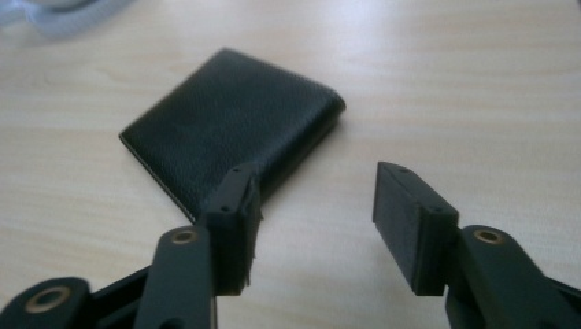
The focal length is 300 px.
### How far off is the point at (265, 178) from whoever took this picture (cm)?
The point at (265, 178) sits about 15.2 cm away.

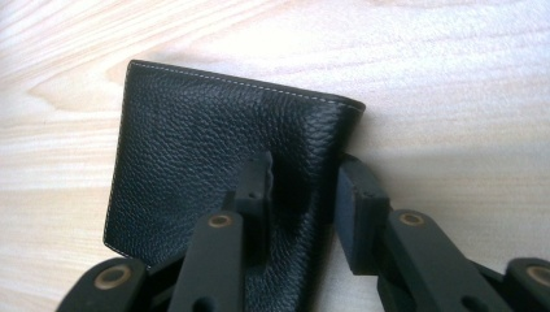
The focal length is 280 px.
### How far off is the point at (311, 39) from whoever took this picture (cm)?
The point at (311, 39) sits about 11.5 cm away.

